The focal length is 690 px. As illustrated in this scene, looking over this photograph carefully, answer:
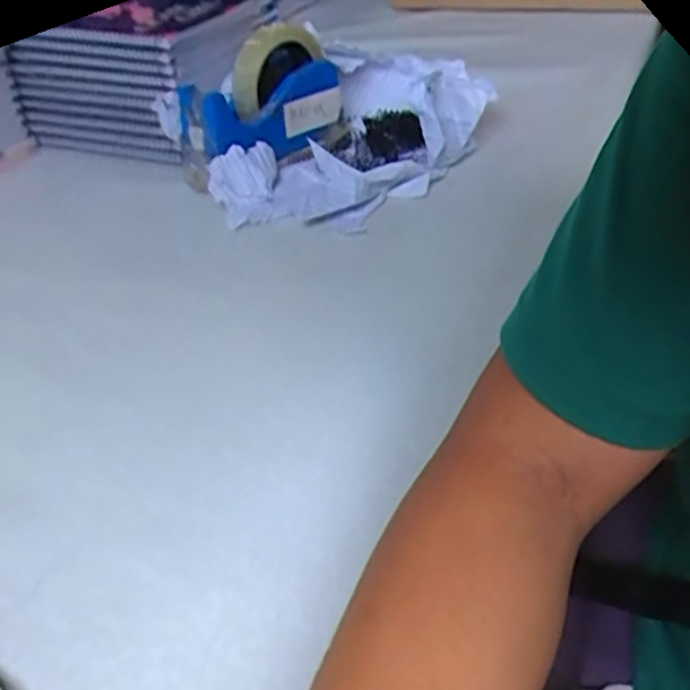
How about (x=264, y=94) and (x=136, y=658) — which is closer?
(x=136, y=658)

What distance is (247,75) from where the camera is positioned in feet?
1.956

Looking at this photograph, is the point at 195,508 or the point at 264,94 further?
the point at 264,94

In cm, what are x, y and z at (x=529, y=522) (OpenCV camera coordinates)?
(7.0, 6.7, 26.1)

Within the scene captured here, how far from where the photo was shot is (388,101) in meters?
0.707

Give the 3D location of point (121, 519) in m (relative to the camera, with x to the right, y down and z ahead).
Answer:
(-0.112, 0.088, 0.348)

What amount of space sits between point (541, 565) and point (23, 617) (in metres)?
0.218

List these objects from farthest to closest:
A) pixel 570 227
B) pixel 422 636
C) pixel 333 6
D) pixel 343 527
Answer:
pixel 333 6 → pixel 343 527 → pixel 570 227 → pixel 422 636

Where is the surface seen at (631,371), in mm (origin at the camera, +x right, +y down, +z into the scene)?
(104, 10, 251)

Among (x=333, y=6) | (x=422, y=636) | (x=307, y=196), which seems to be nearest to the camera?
(x=422, y=636)

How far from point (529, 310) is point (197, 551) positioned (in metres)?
0.189

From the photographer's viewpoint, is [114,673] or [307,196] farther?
[307,196]

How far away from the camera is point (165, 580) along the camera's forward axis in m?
0.316

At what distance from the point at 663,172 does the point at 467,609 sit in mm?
166

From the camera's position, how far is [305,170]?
0.611 meters

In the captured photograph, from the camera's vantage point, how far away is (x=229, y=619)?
297 mm

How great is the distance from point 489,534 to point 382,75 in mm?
567

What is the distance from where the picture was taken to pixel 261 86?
0.606m

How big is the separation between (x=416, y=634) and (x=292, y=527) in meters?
0.115

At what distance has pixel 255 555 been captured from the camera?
322 mm

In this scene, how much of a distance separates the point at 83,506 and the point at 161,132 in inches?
16.24

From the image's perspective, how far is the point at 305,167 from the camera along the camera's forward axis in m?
0.612

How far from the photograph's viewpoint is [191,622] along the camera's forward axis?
0.297 metres
